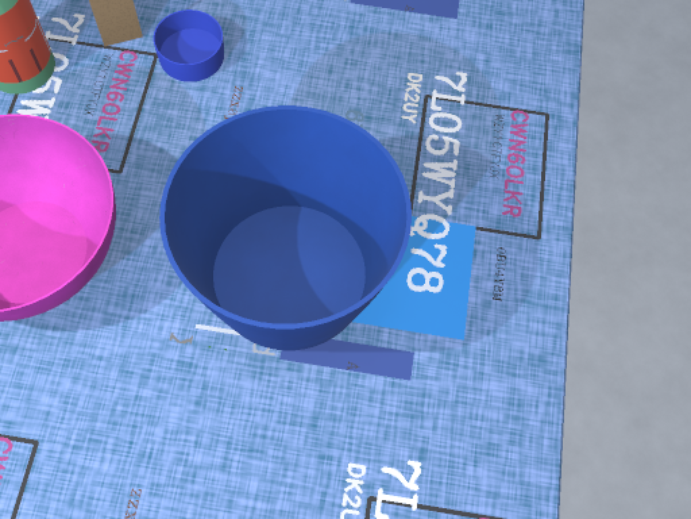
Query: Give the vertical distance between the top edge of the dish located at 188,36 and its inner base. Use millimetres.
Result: 22
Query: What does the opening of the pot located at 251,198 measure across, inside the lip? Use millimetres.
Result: 156
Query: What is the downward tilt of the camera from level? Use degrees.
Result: 65
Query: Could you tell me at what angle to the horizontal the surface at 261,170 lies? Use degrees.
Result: 78
